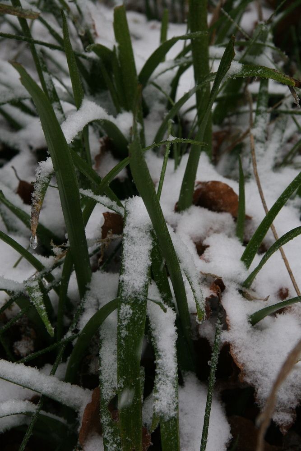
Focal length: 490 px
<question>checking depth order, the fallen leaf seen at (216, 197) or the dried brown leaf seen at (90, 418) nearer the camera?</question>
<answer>dried brown leaf</answer>
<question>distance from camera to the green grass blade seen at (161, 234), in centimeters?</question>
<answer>29.9</answer>
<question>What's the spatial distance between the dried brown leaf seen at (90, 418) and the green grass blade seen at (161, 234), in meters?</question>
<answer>0.138</answer>
